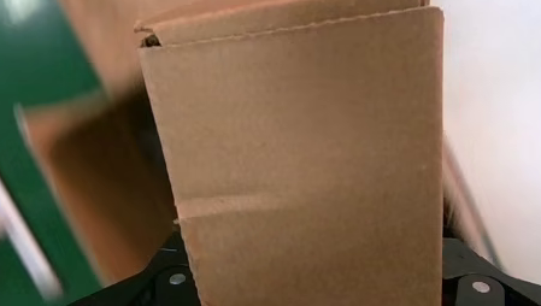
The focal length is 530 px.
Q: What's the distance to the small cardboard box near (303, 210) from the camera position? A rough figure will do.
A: 103 mm
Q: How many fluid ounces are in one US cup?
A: 8 fluid ounces
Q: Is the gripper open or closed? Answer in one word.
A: Open
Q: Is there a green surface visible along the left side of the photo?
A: Yes, a green surface is visible on the left.
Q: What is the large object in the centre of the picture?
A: A brown cardboard box
